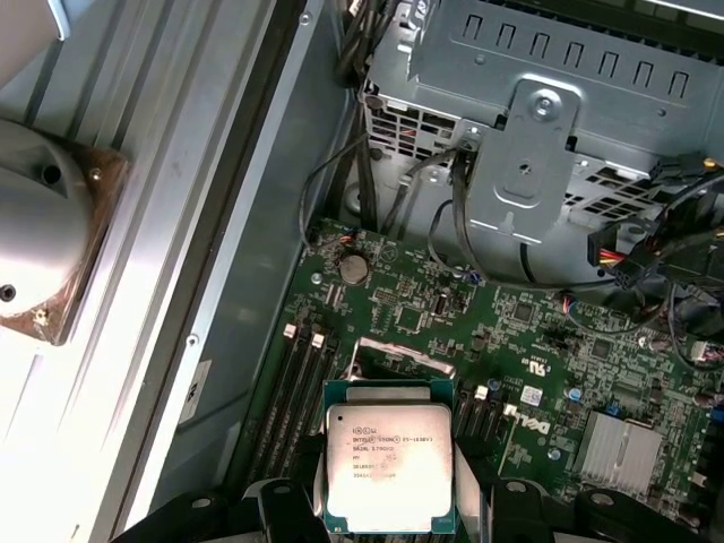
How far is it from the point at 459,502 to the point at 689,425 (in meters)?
0.257

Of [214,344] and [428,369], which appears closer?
[214,344]

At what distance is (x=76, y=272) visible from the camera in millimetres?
346

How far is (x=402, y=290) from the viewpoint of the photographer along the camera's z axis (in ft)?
1.051

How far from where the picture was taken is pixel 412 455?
0.148 metres

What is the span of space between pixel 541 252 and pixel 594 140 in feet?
0.342

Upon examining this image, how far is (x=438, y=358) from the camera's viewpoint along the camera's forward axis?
0.316 m

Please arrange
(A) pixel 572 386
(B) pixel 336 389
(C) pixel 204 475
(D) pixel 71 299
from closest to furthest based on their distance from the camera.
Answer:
(B) pixel 336 389 < (C) pixel 204 475 < (A) pixel 572 386 < (D) pixel 71 299

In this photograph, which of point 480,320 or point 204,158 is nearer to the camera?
point 480,320

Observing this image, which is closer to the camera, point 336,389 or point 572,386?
point 336,389

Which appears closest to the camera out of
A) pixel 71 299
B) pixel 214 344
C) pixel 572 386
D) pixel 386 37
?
pixel 214 344

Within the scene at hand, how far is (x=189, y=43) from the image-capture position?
0.364m

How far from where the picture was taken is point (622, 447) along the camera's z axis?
295mm

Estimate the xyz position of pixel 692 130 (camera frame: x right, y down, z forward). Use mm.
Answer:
(175, -78, 234)

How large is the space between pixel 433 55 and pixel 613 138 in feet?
0.351

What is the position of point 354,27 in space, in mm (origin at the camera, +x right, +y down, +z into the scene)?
(-4, -133, 236)

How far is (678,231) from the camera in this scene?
0.768ft

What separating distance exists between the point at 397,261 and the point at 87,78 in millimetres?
297

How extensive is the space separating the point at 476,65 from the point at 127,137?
28.0 centimetres

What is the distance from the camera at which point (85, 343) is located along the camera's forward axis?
35.3 centimetres

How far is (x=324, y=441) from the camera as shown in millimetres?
147

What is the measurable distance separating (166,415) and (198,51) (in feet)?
1.020

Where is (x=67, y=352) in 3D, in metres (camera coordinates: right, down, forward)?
(-0.235, 0.060, 0.353)
